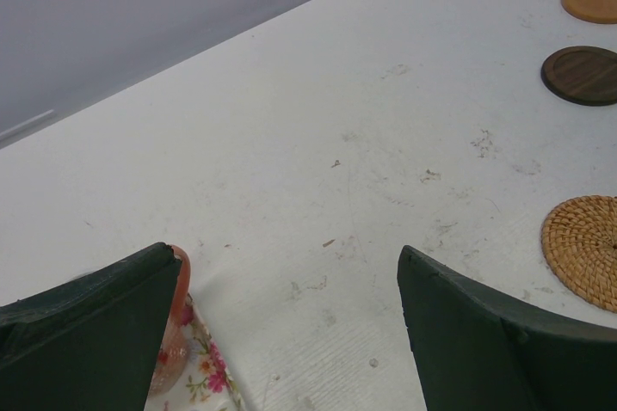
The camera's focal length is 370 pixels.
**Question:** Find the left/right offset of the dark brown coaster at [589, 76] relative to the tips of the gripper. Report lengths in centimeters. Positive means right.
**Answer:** 31.9

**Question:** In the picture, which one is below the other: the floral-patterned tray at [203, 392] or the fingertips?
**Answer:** the floral-patterned tray at [203, 392]

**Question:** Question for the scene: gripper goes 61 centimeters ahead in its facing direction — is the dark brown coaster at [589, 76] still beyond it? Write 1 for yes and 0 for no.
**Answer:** 0

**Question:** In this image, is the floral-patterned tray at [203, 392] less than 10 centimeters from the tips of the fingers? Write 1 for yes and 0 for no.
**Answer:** 0

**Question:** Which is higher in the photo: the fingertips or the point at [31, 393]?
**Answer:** the fingertips

